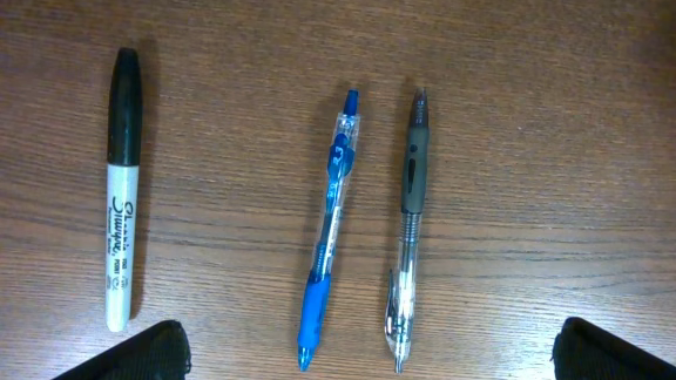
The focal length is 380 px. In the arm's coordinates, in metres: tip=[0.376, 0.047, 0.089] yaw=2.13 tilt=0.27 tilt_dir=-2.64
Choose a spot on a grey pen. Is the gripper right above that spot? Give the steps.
Grey pen: at (403, 276)
Going straight down, the gripper lands at: (371, 234)
Error right in the image ≈ 0.016 m
Error up in the image ≈ -0.020 m
Image right, in the arm's axes = (cos(yaw), sin(yaw)) = (cos(2.13), sin(2.13)) = (-0.531, 0.848)
Image up, in the arm's axes = (-sin(yaw), cos(yaw)) = (-0.848, -0.531)
Move = error right · image right + error up · image up = 0.016 · (-0.531, 0.848) + (-0.020) · (-0.848, -0.531) = (0.008, 0.024) m
Target = tip + move = (0.376, 0.047) + (0.008, 0.024) = (0.384, 0.071) m
Distance to move = √(0.008² + 0.024²) = 0.025 m
Lined up (within 0.02 m)? 0.025 ≥ 0.02, so no
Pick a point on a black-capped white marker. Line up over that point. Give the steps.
Black-capped white marker: at (126, 100)
Going straight down, the gripper lands at: (371, 234)
Error right in the image ≈ -0.108 m
Error up in the image ≈ 0.064 m
Image right, in the arm's axes = (cos(yaw), sin(yaw)) = (cos(2.13), sin(2.13)) = (-0.531, 0.848)
Image up, in the arm's axes = (-sin(yaw), cos(yaw)) = (-0.848, -0.531)
Move = error right · image right + error up · image up = -0.108 · (-0.531, 0.848) + 0.064 · (-0.848, -0.531) = (0.003, -0.126) m
Target = tip + move = (0.376, 0.047) + (0.003, -0.126) = (0.379, -0.079) m
Distance to move = √(0.003² + (-0.126)²) = 0.126 m
Lined up before the move (within 0.02 m)? 0.126 ≥ 0.02, so no
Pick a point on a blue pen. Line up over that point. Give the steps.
Blue pen: at (347, 120)
Going straight down, the gripper lands at: (371, 234)
Error right in the image ≈ -0.011 m
Error up in the image ≈ 0.056 m
Image right, in the arm's axes = (cos(yaw), sin(yaw)) = (cos(2.13), sin(2.13)) = (-0.531, 0.848)
Image up, in the arm's axes = (-sin(yaw), cos(yaw)) = (-0.848, -0.531)
Move = error right · image right + error up · image up = -0.011 · (-0.531, 0.848) + 0.056 · (-0.848, -0.531) = (-0.042, -0.039) m
Target = tip + move = (0.376, 0.047) + (-0.042, -0.039) = (0.334, 0.008) m
Distance to move = √((-0.042)² + (-0.039)²) = 0.057 m
Lined up before the move (within 0.02 m)? 0.057 ≥ 0.02, so no
